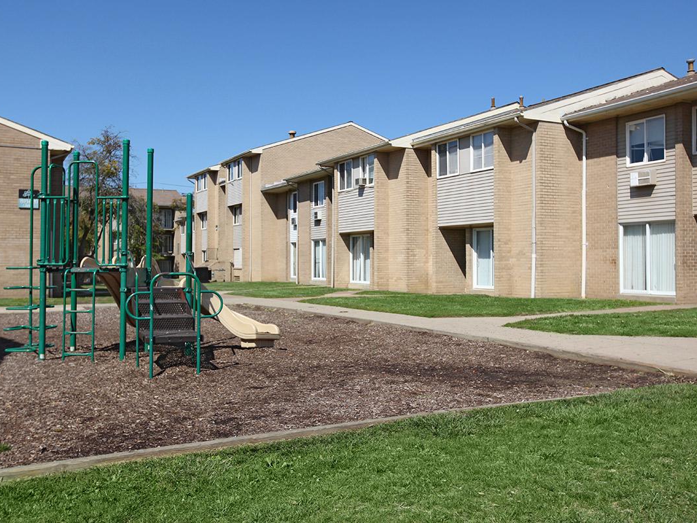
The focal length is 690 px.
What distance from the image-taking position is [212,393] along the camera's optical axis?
7.87 m

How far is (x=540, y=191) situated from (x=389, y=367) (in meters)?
13.6

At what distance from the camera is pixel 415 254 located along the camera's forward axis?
27.3m

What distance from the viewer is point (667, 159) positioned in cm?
1936

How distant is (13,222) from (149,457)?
2442 cm

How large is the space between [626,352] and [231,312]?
641cm

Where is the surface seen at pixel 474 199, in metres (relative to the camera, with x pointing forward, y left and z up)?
(24.23, -4.45, 2.18)

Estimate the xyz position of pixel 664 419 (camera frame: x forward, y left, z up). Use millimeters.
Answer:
(5996, -2768, -1381)

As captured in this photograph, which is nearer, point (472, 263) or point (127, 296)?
point (127, 296)

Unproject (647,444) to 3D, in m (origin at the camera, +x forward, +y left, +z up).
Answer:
(5.19, -2.27, -1.39)

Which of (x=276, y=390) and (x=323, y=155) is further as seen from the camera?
(x=323, y=155)

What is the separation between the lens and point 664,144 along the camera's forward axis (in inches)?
773

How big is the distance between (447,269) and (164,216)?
5090 cm

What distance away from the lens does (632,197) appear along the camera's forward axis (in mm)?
20331

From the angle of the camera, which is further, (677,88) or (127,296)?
(677,88)

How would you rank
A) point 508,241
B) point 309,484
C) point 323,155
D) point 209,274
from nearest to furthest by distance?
1. point 309,484
2. point 209,274
3. point 508,241
4. point 323,155

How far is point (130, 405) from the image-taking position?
23.5 ft

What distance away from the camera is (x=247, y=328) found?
11450 millimetres

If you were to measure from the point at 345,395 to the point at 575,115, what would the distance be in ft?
54.0

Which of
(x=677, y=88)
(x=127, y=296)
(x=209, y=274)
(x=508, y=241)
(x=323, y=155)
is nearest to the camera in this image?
(x=127, y=296)

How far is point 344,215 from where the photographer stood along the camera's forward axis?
31518mm

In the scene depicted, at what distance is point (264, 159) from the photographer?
41037 millimetres

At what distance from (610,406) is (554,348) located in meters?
4.18
